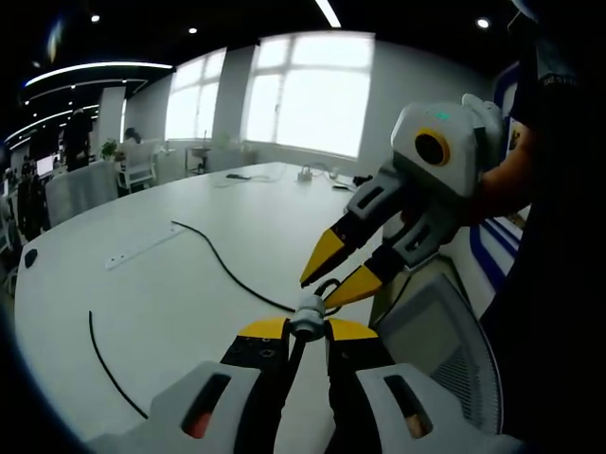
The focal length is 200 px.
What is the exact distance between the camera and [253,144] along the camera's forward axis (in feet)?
9.457

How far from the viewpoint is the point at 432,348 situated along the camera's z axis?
0.207 meters

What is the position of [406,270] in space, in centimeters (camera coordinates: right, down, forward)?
(7.4, 3.0, 13.3)

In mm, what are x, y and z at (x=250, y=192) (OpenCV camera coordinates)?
(-294, -194, 1008)

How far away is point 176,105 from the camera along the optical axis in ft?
10.855

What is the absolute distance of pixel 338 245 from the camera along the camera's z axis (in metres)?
0.158

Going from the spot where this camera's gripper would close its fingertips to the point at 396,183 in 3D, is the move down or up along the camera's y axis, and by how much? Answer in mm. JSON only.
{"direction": "up", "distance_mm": 99}

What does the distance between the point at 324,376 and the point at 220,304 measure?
0.765 ft

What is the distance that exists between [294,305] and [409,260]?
11.64 inches

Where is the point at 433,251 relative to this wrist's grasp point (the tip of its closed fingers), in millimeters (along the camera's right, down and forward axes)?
(92, -42, 13)

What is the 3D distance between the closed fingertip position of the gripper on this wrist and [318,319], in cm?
1.1

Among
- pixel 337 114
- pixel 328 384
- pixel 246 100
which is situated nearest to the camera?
pixel 328 384

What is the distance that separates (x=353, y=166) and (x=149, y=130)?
5.705 m

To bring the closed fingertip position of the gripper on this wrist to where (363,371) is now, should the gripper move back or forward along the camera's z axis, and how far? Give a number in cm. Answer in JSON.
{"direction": "back", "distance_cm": 5.8}

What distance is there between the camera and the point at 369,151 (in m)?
2.239

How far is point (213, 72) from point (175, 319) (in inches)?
172.24

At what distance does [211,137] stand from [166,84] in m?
2.832

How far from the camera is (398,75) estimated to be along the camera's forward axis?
1.708 meters

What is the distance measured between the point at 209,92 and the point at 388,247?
4.305 m

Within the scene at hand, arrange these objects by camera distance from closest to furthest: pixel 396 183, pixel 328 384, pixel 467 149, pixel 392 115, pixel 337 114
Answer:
pixel 467 149
pixel 396 183
pixel 328 384
pixel 392 115
pixel 337 114

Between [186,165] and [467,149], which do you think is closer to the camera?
[467,149]

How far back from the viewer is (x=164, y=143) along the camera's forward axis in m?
3.370

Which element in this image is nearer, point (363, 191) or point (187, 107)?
point (363, 191)

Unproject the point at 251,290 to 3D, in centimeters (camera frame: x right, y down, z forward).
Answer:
(-11.5, 12.8, 39.2)

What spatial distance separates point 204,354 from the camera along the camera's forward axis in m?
0.239

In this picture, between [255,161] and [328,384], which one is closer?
[328,384]

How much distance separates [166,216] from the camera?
0.626 m
